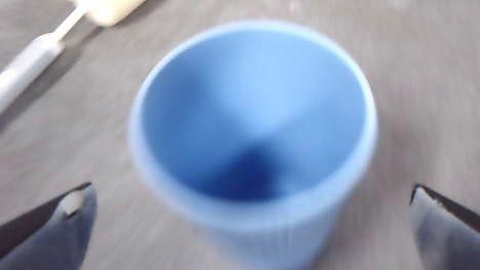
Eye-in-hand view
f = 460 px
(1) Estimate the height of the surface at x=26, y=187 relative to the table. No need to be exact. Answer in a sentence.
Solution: Relative to the table, the height of the surface at x=26, y=187 is 0.00 meters.
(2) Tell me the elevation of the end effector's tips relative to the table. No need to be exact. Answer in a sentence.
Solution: The tool tip's height over the table is 0.11 meters.
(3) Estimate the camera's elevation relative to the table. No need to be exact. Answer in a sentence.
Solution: The lens's height over the table is 0.23 meters.
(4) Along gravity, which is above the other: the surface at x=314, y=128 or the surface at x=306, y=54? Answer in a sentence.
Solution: Of the surface at x=314, y=128 and the surface at x=306, y=54, the surface at x=306, y=54 is higher.
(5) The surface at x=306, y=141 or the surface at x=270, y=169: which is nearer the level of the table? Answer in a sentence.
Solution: The one that's lower is the surface at x=270, y=169.
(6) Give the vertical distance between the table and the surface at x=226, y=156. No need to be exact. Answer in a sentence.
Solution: The surface at x=226, y=156 is 0.04 meters above the table.
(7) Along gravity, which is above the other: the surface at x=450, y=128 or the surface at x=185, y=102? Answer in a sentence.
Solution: The one that's higher is the surface at x=185, y=102.
